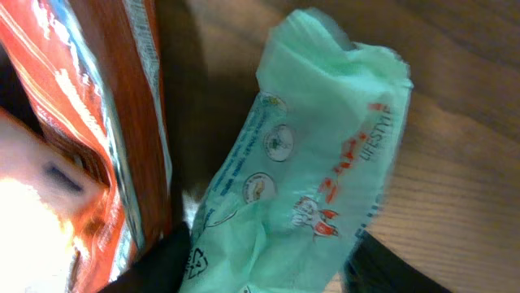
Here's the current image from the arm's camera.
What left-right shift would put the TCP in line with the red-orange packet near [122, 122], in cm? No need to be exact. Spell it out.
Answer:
three centimetres to the left
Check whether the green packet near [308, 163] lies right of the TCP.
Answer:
yep
